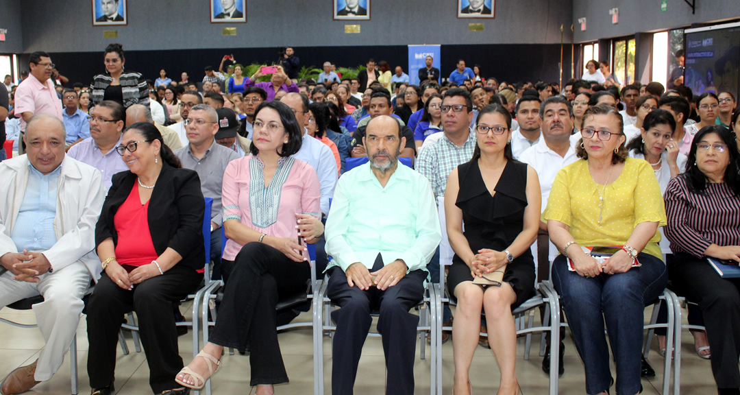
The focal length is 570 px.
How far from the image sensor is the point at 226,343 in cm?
242

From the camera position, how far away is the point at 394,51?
1675 centimetres

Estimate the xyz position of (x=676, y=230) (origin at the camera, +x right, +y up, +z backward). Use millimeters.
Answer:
(1454, -154, -2715)

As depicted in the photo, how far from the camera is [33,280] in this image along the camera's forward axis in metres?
2.66

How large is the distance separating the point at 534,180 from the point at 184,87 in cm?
815

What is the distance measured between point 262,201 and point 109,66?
3.14m

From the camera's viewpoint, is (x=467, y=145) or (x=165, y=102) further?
(x=165, y=102)

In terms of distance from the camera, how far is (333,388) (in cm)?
233

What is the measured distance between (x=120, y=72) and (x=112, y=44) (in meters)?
0.25

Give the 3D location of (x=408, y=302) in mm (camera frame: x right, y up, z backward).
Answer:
(163, -443, -2408)

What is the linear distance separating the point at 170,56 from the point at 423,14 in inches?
297

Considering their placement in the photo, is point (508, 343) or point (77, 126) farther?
point (77, 126)

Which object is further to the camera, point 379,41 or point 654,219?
point 379,41

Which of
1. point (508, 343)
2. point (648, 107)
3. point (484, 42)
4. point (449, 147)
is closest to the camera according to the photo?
point (508, 343)

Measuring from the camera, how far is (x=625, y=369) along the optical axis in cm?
234

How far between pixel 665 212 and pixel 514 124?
11.5ft

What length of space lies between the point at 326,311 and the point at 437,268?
63 cm

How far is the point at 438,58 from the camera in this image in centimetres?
1550

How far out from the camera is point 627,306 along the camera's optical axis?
7.79 ft

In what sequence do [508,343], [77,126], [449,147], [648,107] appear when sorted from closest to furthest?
[508,343]
[449,147]
[648,107]
[77,126]

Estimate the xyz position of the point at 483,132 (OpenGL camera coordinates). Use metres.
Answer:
(0.54, 0.31, -2.75)

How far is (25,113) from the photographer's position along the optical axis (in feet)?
18.3

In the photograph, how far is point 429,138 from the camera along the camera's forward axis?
4.18 m
